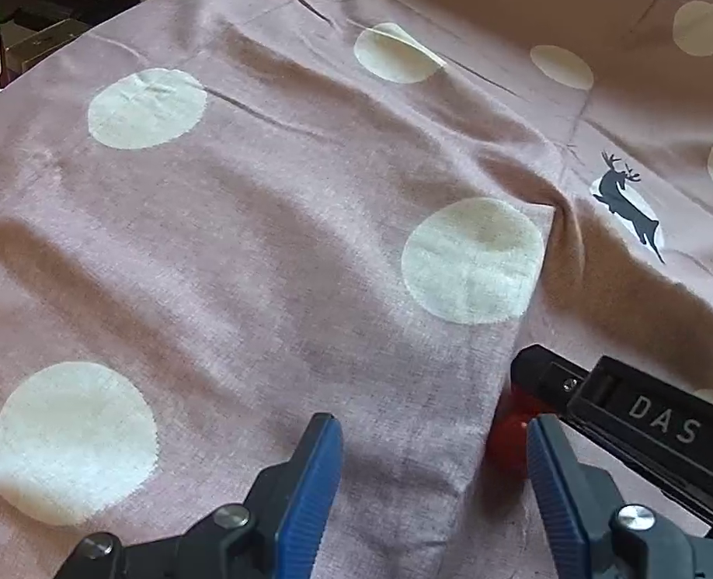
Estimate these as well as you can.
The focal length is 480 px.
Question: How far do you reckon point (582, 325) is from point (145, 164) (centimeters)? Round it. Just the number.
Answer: 23

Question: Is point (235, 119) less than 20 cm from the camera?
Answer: no

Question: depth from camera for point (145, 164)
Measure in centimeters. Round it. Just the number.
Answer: 21

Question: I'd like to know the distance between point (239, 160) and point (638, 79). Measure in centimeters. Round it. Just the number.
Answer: 39

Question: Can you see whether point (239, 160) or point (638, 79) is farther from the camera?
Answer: point (638, 79)

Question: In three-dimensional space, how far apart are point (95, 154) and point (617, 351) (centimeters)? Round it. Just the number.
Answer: 29

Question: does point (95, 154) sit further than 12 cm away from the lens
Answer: yes

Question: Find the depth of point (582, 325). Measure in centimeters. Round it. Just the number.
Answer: 23

